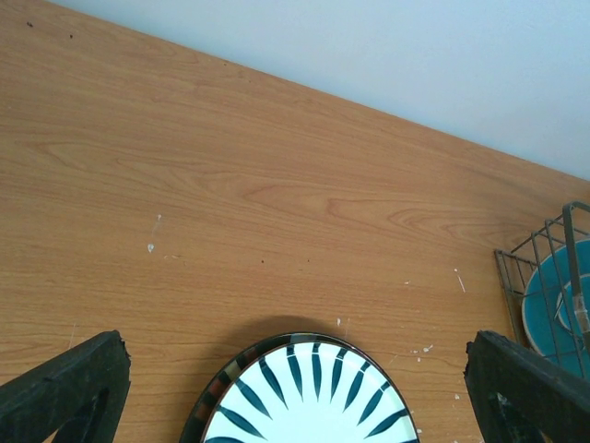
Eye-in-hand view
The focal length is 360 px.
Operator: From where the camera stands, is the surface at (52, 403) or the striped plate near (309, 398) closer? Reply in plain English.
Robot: That would be the surface at (52, 403).
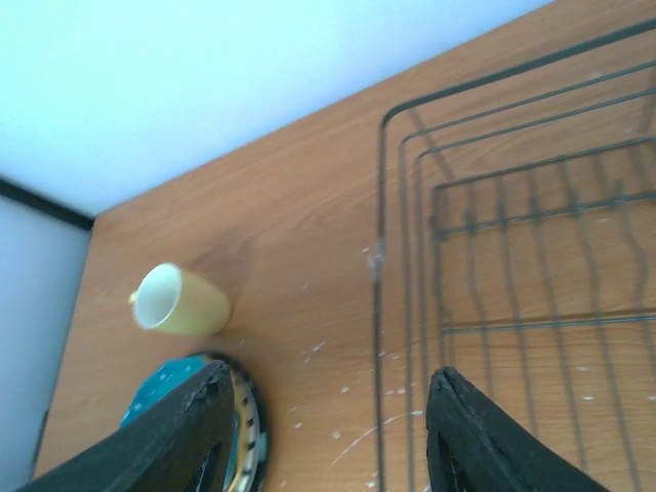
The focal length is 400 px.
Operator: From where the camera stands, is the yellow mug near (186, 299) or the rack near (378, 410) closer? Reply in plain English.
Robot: That would be the rack.
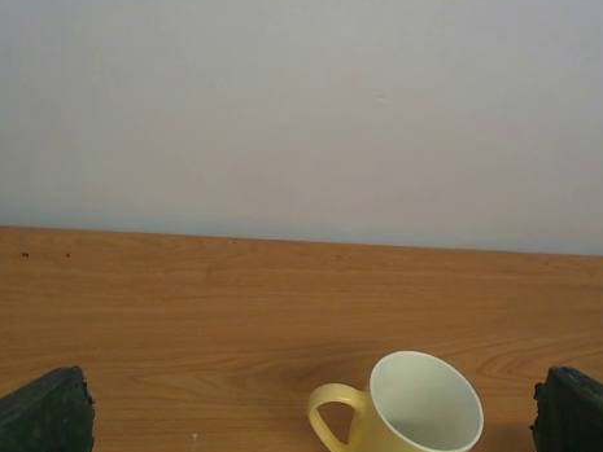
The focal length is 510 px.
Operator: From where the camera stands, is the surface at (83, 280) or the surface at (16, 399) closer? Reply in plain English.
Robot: That would be the surface at (16, 399).
